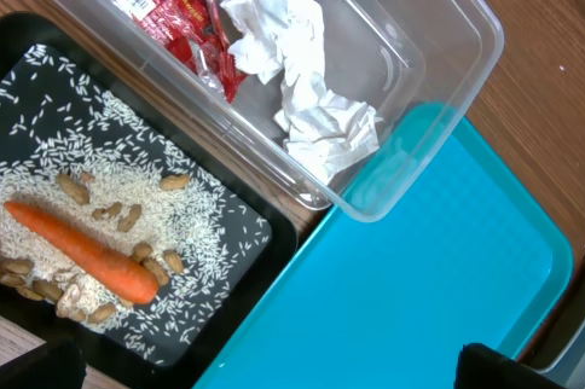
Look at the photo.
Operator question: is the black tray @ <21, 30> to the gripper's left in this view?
Yes.
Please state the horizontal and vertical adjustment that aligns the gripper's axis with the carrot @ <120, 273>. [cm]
Left 11.8 centimetres / down 10.2 centimetres.
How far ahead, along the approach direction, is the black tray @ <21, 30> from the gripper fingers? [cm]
24.2 centimetres.
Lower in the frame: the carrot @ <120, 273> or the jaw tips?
The jaw tips.
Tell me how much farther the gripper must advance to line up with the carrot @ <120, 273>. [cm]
18.5 centimetres.
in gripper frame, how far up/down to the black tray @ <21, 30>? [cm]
Up 7.1 centimetres.
